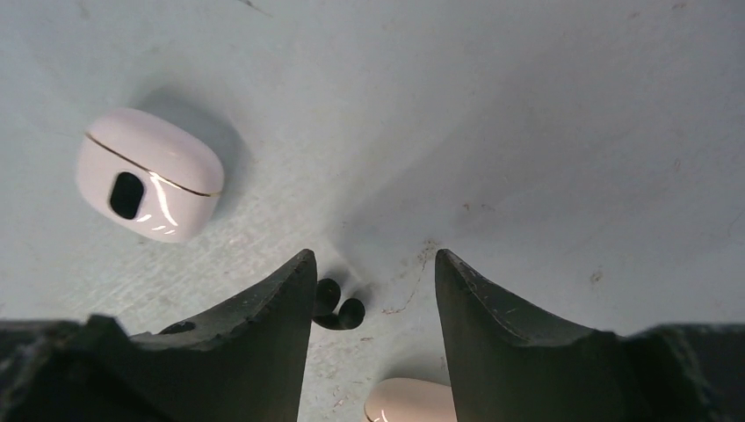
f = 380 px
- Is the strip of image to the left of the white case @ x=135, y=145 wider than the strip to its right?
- no
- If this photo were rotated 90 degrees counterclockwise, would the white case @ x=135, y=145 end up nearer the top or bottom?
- bottom
